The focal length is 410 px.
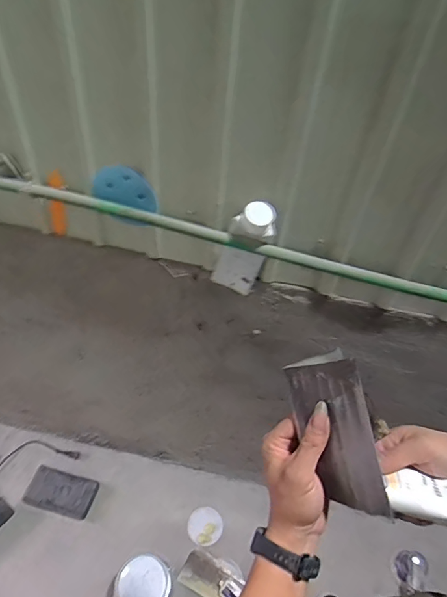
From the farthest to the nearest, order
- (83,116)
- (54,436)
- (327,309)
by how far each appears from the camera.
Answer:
(54,436), (327,309), (83,116)

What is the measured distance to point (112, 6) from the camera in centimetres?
51.5

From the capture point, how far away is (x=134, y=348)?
1049 mm

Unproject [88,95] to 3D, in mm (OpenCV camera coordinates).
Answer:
(-200, -300, 612)

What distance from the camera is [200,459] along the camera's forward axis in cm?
139.9

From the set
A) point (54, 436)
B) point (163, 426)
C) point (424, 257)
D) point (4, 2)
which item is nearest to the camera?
point (4, 2)

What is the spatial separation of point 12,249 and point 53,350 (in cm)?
32.1

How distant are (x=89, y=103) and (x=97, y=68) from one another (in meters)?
0.058

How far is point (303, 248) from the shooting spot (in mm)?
722

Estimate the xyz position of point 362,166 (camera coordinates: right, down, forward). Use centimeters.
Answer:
(21.1, -20.0, 62.4)

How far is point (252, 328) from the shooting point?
0.900 metres

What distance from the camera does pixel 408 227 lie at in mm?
689

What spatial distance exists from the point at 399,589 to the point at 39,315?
1.324m

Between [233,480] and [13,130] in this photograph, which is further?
[233,480]

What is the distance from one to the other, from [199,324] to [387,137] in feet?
1.764

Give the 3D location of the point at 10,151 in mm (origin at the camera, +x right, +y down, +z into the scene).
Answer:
(-367, -252, 710)

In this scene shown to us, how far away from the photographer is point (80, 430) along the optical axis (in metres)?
1.447

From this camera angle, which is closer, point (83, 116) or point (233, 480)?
point (83, 116)

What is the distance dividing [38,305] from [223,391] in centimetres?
51.2

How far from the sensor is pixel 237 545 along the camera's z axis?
1.325 meters

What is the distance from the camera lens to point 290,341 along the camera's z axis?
904mm

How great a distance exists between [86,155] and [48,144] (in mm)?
66

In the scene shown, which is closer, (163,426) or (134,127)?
(134,127)
